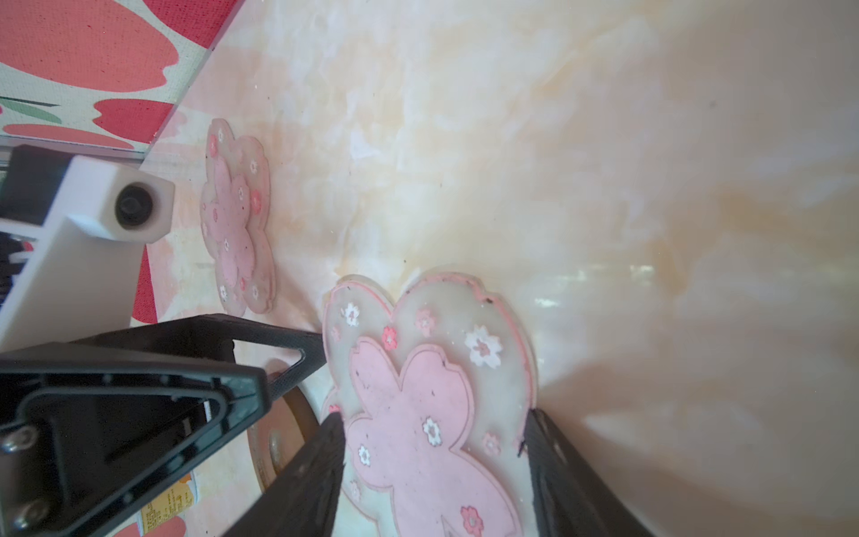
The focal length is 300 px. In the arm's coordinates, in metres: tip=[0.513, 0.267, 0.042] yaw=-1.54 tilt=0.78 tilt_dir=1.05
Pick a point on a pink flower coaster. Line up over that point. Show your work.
Pink flower coaster: at (418, 372)
Going straight down, the gripper lands at: (470, 396)
Error right in the image ≈ -0.025 m
Error up in the image ≈ 0.002 m
Image right, in the arm's axes = (cos(yaw), sin(yaw)) = (cos(-1.54), sin(-1.54)) = (0.031, -1.000)
Image up, in the arm's axes = (-sin(yaw), cos(yaw)) = (1.000, 0.031)
Move = error right × image right + error up × image up = -0.025 × (0.031, -1.000) + 0.002 × (1.000, 0.031) = (0.001, 0.025) m
New position = tip + move = (0.513, 0.267) + (0.001, 0.025) = (0.514, 0.292) m
Length of the move = √(0.001² + 0.025²) = 0.025 m
Lined up already (within 0.02 m)? 0.025 ≥ 0.02, so no
